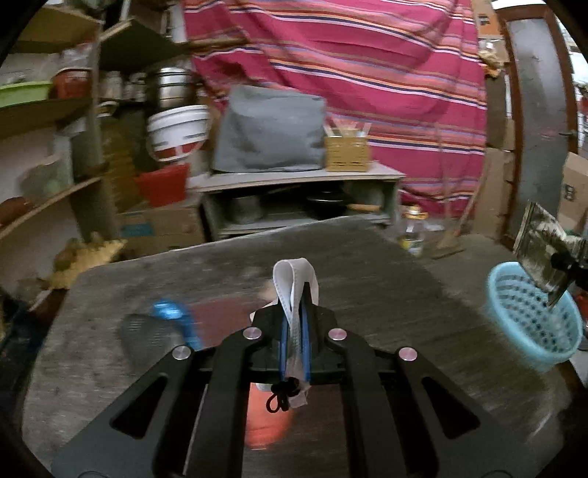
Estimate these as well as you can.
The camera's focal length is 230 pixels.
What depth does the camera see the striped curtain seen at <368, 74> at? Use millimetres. Roughly 916 mm.
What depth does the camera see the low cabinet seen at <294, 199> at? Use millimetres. Roughly 960 mm.
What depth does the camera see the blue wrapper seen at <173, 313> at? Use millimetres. Roughly 238 mm.
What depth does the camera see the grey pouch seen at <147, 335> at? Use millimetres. Roughly 184 mm.
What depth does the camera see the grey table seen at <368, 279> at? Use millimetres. Roughly 332 mm.
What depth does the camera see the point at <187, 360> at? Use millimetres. Roughly 59 mm.
